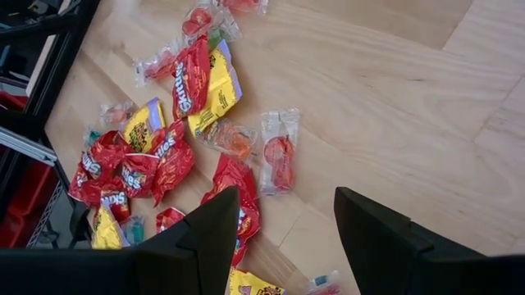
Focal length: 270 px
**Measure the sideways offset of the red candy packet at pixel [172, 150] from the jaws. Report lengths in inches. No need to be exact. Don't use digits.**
Left four inches.

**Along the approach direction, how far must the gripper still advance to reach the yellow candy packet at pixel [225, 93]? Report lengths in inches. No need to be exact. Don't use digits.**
Seven inches.

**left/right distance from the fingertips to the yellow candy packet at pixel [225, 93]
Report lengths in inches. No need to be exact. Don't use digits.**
Left two inches.

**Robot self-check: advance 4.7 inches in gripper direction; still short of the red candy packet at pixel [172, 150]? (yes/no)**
Yes.

